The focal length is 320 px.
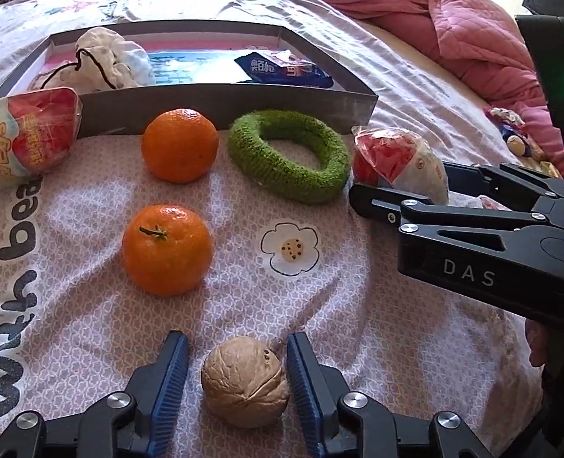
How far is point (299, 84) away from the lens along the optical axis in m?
0.25

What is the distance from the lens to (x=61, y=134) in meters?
0.13

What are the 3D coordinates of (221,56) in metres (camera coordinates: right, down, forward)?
(-0.060, -0.194, 0.310)

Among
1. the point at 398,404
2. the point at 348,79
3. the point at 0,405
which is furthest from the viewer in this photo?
the point at 348,79

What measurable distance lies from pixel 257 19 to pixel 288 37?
167 mm

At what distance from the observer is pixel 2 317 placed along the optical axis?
0.09 meters

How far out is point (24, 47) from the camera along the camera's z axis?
26.0 cm

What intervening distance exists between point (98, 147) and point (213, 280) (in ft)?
0.38

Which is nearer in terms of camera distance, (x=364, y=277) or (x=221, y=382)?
(x=221, y=382)

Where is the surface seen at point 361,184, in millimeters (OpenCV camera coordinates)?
(45, -25, 173)

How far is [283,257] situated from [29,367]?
0.414 ft

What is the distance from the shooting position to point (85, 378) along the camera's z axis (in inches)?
3.60

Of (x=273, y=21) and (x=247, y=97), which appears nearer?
(x=247, y=97)

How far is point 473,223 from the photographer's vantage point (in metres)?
0.12

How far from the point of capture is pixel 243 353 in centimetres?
9.3

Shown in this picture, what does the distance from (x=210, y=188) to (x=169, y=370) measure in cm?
10.5

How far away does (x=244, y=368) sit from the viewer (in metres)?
0.09
